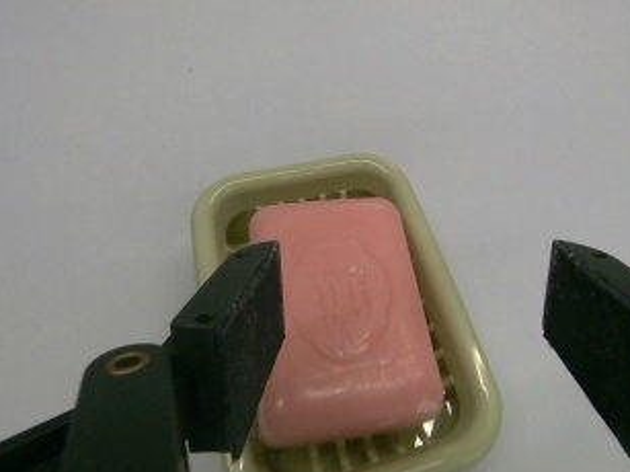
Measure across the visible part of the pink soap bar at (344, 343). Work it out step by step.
Physical span: about 7.7 cm
Opposite edges: (331, 200), (354, 437)
Span in the image = sqrt((354 - 331)^2 + (437 - 200)^2) = 238 px
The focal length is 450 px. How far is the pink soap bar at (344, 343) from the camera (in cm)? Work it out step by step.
Depth = focal length * physical span / span in the image = 450 * 7.7 / 238 = 14.6 cm
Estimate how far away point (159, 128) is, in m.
0.226
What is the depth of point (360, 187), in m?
0.184
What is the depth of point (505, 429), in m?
0.162
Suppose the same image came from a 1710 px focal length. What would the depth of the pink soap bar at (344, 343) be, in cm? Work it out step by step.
Depth = focal length * physical span / span in the image = 1710 * 7.7 / 238 = 55.3 cm
